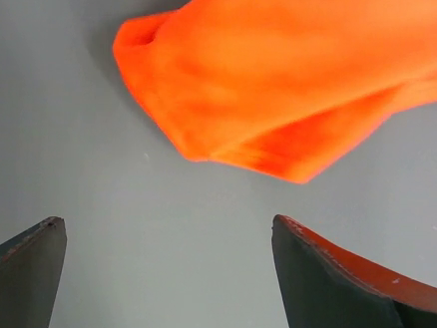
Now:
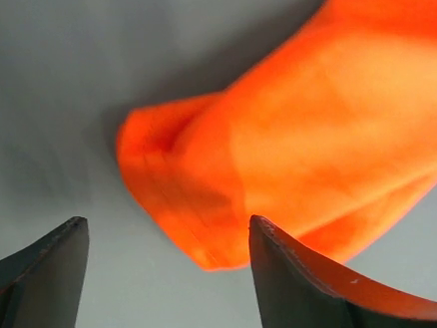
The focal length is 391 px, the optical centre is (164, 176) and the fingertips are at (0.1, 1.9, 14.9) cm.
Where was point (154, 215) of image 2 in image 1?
[150, 112]
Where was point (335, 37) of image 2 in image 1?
out of view
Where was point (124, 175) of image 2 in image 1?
[124, 77]
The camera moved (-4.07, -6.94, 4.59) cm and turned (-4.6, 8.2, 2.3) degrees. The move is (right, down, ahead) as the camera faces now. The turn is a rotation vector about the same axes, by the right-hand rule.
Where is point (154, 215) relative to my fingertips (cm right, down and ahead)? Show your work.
Match in image 1: (150, 112)
Lens distortion: small
With the camera's turn undone = (150, 112) rotated by (4.6, -8.2, -2.3) degrees = (89, 80)
Disparity in y = 80 − 215 = -135 px
Pixels from centre = 80 − 176 = -96 px
Depth = (focal length × move down − pixels from centre × move ahead) ÷ disparity = (391 × (-6.94) − (-96) × 4.59) ÷ (-135) = (-2713.54 − (-440.64)) ÷ (-135) = -2272.9 ÷ (-135) = 16.8 cm
Right of the camera = (x − centre x) × depth ÷ focal length = (154 − 164) × 16.8 ÷ 391 = -0.4 cm
Down from the camera = (y − centre y) × depth ÷ focal length = (215 − 176) × 16.8 ÷ 391 = 1.7 cm
From the fingertips = (right, down, depth) − fingertips = (-0.4, 1.7, 16.8) − (0.1, 1.9, 14.9) = (-0.5, -0.2, 1.9) cm
Between the fingers? maybe
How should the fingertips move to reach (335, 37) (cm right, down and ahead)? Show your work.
Match in image 1: out of view, so can't triangulate
Depth by eye ≈ 14.4 cm
Right of the camera = (x − centre x) × depth ÷ focal length = (335 − 164) × 14.4 ÷ 391 = 6.3 cm
Down from the camera = (y − centre y) × depth ÷ focal length = (37 − 176) × 14.4 ÷ 391 = -5.1 cm
From the fingertips = (right, down, depth) − fingertips = (6.3, -5.1, 14.4) − (0.1, 1.9, 14.9) = (6.2, -7.0, -0.5) cm
Between the fingers? no
